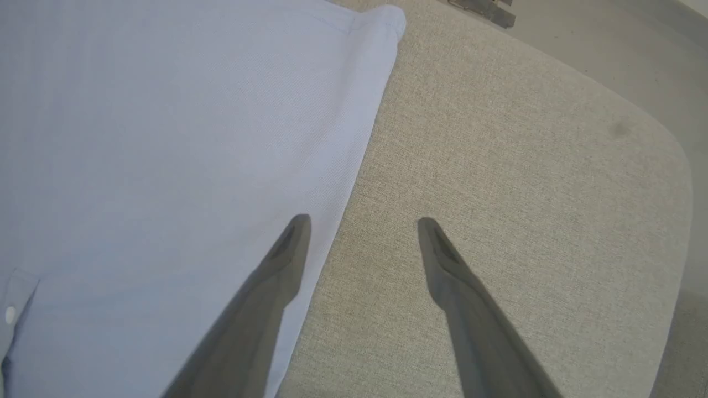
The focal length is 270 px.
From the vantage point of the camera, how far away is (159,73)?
205 millimetres

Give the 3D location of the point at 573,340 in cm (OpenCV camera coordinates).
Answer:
(18.3, 12.0, 22.2)

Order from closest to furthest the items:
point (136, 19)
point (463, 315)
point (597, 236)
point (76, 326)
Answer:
point (463, 315) → point (76, 326) → point (136, 19) → point (597, 236)

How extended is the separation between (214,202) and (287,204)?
53mm

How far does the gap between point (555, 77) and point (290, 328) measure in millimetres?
326

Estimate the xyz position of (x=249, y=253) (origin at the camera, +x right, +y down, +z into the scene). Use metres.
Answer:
(-0.075, 0.040, 0.195)

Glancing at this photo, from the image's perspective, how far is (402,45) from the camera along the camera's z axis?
239 millimetres

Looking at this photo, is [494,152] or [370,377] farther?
[494,152]

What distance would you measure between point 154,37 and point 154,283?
0.189 metres

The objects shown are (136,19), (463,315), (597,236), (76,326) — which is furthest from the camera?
(597,236)

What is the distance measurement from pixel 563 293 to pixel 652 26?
101.7cm

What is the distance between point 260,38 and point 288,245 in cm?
20.7

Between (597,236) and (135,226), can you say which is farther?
(597,236)

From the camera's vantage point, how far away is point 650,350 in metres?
0.229

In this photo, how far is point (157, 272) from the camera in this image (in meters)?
0.188

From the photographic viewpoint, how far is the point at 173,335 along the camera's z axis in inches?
7.32

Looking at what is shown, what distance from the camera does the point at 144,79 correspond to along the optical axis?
0.202 meters

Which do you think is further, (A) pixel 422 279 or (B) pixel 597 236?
(B) pixel 597 236

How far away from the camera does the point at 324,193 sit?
20.7 centimetres

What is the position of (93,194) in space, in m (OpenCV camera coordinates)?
(-0.187, -0.002, 0.188)

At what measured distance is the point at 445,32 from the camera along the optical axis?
249mm

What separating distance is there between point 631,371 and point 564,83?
27.0 centimetres

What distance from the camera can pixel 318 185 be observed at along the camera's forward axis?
20.8 centimetres
